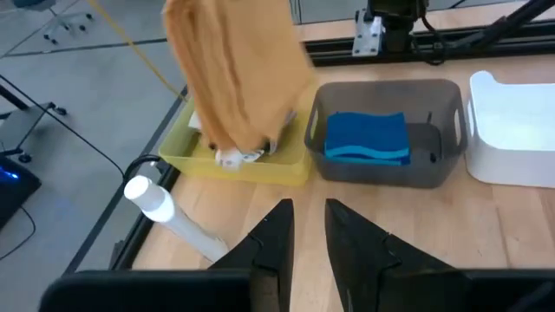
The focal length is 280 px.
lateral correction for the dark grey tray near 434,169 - right
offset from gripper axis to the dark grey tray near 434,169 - 179 mm to the right, then 74 mm down
